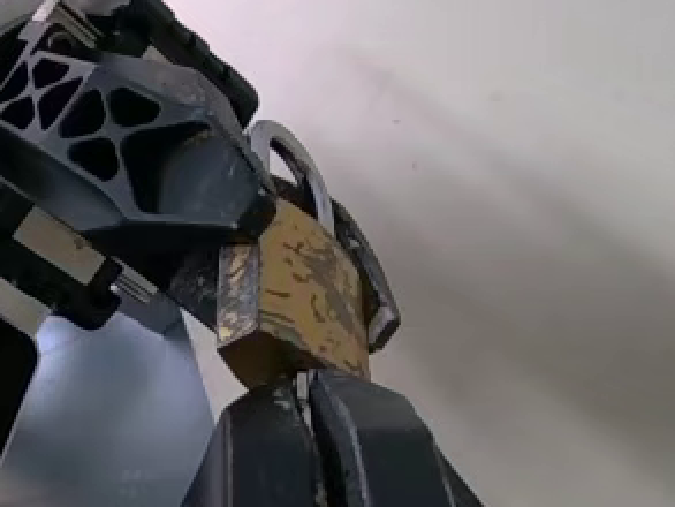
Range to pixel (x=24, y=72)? Looks like 15.5 centimetres.
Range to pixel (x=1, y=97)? Looks like 15.7 centimetres.
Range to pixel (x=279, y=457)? Looks like 7.3 centimetres.
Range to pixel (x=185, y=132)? Looks like 13.1 centimetres.
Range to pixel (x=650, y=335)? Looks like 21.3 centimetres.
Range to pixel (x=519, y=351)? Looks like 23.9 centimetres.
